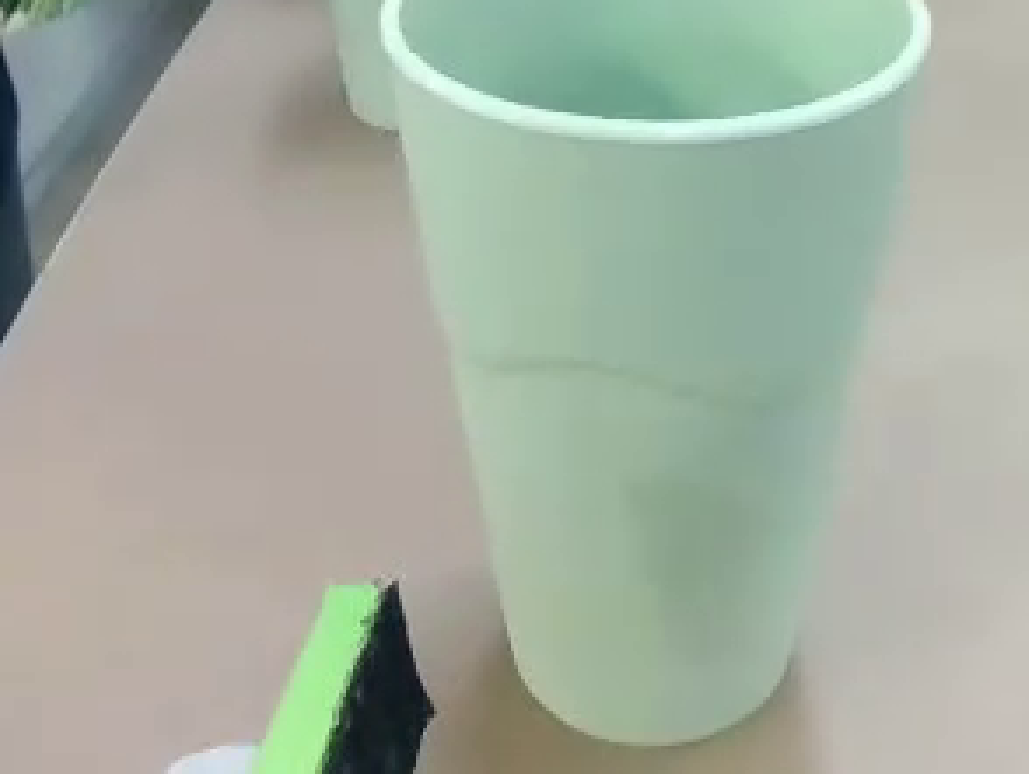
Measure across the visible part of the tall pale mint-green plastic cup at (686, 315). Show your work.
Real size ≈ 7.3 cm
Edge pixels: (453, 358), (876, 281)
Size in the image = √((876 - 453)² + (358 - 281)²) = 430 px
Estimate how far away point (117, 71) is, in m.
2.446
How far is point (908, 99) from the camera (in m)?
0.192
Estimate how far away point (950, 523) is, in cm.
32.3
